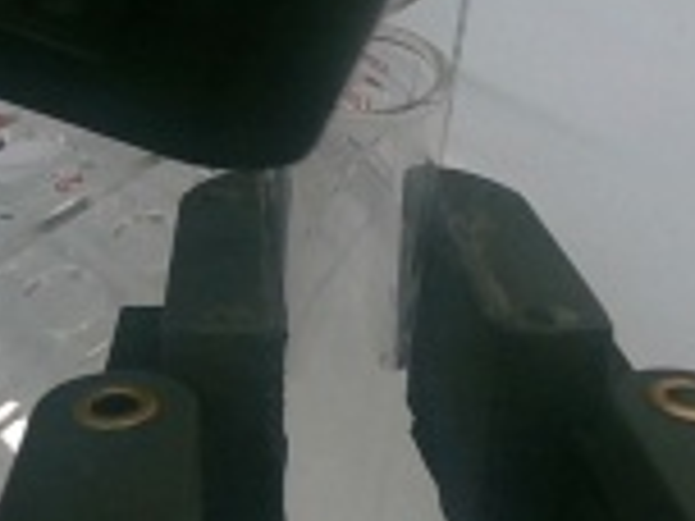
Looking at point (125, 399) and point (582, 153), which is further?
point (582, 153)

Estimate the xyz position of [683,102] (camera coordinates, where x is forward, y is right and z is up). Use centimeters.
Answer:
(30.7, 10.0, 4.7)

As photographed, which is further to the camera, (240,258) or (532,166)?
(532,166)

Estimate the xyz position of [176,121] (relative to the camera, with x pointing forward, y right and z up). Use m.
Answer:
(0.068, -0.012, 0.010)

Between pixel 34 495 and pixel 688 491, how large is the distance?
42mm

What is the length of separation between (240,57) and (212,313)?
2.2 centimetres

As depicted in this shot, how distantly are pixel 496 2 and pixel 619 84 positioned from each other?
0.057 m

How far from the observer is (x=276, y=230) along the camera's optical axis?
0.086m

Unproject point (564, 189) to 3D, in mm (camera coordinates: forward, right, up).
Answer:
(277, 59, 19)

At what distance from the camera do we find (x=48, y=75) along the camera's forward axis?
6.6 cm

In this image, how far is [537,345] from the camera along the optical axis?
0.249 feet

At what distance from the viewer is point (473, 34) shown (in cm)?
32.9

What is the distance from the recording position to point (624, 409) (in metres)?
0.075

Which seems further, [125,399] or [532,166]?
[532,166]

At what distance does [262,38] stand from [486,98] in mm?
246

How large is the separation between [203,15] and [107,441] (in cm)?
2.9

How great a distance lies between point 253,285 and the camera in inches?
3.17

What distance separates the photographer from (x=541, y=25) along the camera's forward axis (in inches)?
13.15

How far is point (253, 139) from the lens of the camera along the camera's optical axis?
7.0 cm

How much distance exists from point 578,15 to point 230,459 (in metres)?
0.292

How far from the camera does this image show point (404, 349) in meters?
0.091
